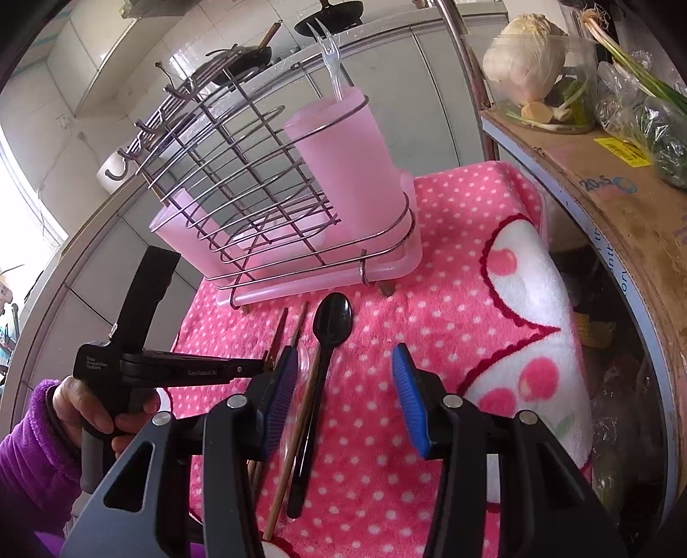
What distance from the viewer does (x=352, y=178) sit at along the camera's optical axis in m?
0.17

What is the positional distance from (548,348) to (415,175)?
99.1 cm

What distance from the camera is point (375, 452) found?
161mm

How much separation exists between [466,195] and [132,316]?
1.103ft

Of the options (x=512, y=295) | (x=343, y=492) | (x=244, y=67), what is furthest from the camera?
(x=244, y=67)

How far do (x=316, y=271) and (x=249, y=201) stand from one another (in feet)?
3.36

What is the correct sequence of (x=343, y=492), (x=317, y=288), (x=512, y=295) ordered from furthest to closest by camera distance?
(x=317, y=288)
(x=512, y=295)
(x=343, y=492)

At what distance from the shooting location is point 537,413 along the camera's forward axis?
122 millimetres

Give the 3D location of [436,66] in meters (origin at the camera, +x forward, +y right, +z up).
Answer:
(0.632, 0.313, 0.737)

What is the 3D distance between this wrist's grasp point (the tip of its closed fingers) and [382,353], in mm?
88

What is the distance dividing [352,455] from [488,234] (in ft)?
0.74

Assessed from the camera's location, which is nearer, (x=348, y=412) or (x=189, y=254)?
(x=348, y=412)

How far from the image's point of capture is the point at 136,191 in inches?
31.05

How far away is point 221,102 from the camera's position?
2.459 ft

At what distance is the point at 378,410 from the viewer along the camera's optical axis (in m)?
0.18

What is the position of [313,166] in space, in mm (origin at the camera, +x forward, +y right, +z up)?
(170, -22, 81)

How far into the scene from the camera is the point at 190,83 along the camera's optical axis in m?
0.11

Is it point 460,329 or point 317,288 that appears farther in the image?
point 317,288

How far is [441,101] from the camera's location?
0.74 meters

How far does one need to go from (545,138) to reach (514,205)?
0.16 metres

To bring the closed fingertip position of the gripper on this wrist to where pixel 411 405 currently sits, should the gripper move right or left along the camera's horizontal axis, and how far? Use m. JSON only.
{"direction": "right", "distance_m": 0.022}

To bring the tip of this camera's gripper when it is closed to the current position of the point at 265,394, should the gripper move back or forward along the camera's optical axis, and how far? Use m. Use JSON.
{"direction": "back", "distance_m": 0.047}

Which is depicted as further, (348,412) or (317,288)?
(317,288)

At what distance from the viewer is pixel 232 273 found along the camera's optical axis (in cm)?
29.0

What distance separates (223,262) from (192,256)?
4.5cm

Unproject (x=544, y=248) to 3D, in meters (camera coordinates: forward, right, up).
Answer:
(0.182, 0.175, 0.030)

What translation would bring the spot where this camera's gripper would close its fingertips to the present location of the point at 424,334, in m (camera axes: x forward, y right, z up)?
(0.073, 0.063, -0.004)
